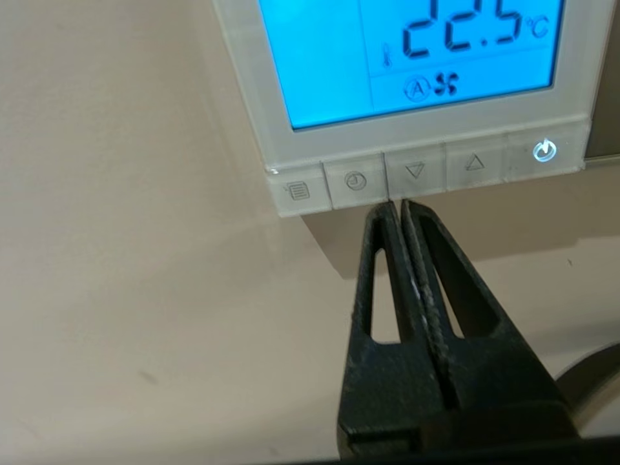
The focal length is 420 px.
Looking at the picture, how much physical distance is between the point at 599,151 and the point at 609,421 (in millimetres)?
193

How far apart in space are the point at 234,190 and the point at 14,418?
183mm

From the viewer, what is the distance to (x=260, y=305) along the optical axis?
0.165 m

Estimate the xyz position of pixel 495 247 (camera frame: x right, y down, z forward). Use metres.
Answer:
(0.067, 0.005, 0.145)

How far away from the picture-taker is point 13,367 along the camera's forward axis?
192mm

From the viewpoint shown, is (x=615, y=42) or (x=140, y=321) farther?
(x=140, y=321)

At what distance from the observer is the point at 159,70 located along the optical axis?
0.365 ft

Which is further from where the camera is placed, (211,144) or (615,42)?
(211,144)

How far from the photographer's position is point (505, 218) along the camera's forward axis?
137 millimetres

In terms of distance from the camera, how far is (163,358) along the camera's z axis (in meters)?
0.187

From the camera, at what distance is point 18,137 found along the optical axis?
0.124 m

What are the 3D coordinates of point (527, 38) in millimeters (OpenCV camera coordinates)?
(48, -43, 88)

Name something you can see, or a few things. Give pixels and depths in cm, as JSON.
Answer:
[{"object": "buttons", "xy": [414, 171], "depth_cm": 10.8}, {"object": "wall control panel", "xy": [265, 84], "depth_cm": 9.7}]

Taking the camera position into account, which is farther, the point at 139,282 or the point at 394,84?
the point at 139,282

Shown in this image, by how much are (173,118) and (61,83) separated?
0.029 meters

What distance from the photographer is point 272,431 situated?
22.4 cm

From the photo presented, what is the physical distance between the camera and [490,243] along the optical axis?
0.470 ft

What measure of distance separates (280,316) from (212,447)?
0.386ft
